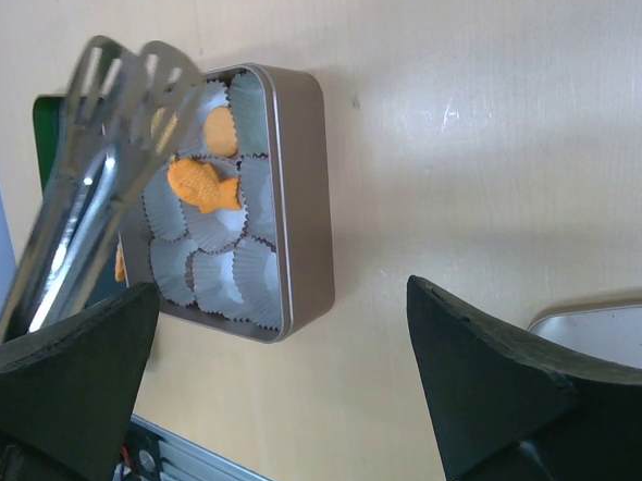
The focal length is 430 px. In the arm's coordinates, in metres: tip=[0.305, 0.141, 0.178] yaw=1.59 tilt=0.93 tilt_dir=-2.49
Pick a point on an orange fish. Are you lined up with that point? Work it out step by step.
Orange fish: pixel (193, 181)
Going straight down, the gripper lands at: (439, 232)
Offset right in the picture ≈ -0.177 m
Offset up in the picture ≈ 0.028 m
Picture right, in the arm's axes = (cos(yaw), sin(yaw)) = (cos(1.59), sin(1.59)) = (-0.019, 1.000)
Picture up, in the arm's axes = (-sin(yaw), cos(yaw)) = (-1.000, -0.019)
Move = offset right * picture right + offset up * picture up = -0.177 * (-0.019, 1.000) + 0.028 * (-1.000, -0.019) = (-0.025, -0.178) m
Target = tip + move = (0.305, 0.141) + (-0.025, -0.178) = (0.280, -0.037) m
Distance to move = sqrt((-0.025)^2 + (-0.178)^2) = 0.180 m
Lined up (within 0.02 m)? 0.180 >= 0.02, so no
